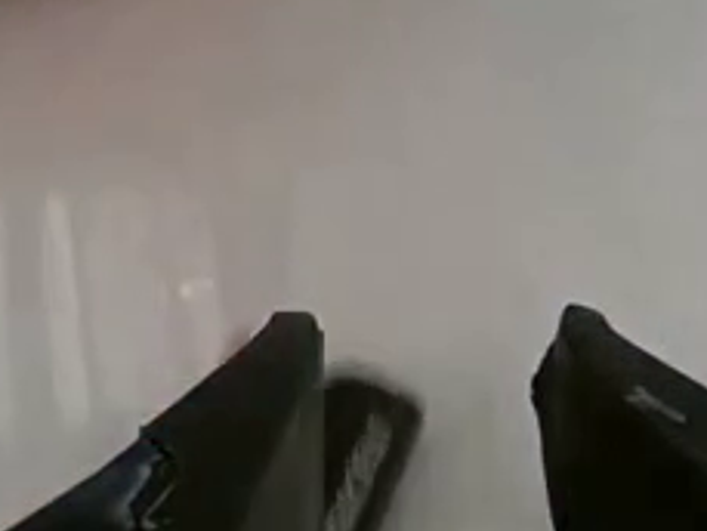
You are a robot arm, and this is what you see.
1. For point (594,520) and point (588,223), whose distance to the camera is larger?
point (588,223)
2. What distance is point (165,47) from the camera at? I need it in inches. Roughly is fine. Digits only.
7
3. What distance is point (652,26) from the camera at? I need it in inches. Roughly is fine. Digits only.
7
4. At what distance from the camera does point (409,20) appear? I need it in inches. Roughly is fine. Digits only.
7
5. What is the distance between the camera and point (690,97)? I need it in inches. Roughly is fine. Digits only.
6
6. What's the z-distance of point (125,424) from the camera? I need it in inches. Roughly is fine. Digits only.
6
